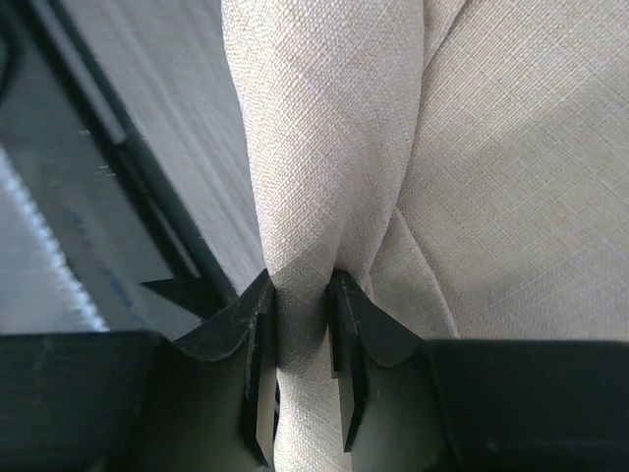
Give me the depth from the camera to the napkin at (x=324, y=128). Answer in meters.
About 0.108 m from the camera.
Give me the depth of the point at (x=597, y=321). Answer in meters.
About 0.110 m from the camera.
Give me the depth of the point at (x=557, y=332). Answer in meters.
About 0.117 m from the camera.
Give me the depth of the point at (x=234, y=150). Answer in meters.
About 0.164 m from the camera.
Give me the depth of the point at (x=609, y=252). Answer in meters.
About 0.103 m from the camera.
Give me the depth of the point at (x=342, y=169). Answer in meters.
About 0.114 m from the camera.
